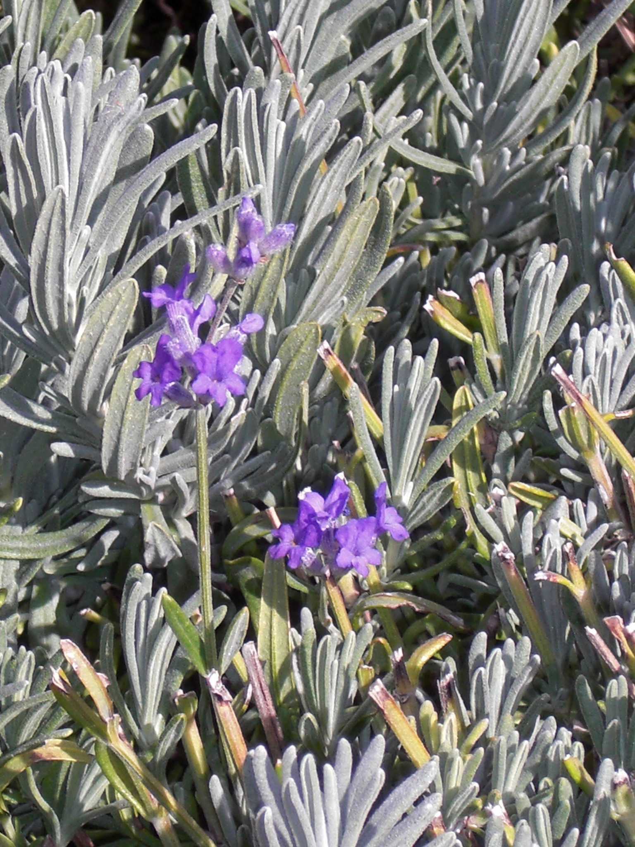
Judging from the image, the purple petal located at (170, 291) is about one centimetre long.
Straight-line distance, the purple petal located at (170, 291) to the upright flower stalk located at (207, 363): three centimetres.
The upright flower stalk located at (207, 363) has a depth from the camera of twenty-eight centimetres.
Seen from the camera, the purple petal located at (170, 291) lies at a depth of thirty centimetres.
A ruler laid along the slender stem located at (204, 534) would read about five centimetres.
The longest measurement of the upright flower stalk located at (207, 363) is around ten centimetres.
